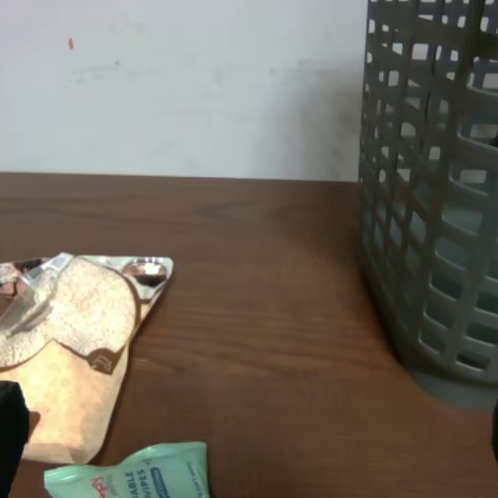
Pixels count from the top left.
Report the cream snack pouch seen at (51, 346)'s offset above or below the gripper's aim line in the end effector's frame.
Down: 0.124 m
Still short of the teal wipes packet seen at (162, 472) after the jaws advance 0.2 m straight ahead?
No
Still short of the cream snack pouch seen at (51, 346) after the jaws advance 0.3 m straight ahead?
No
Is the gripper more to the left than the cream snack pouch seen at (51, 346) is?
No
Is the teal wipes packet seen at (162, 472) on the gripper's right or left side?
Left
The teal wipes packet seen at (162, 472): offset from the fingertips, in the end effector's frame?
Left: 0.038 m, down: 0.128 m, forward: 0.083 m
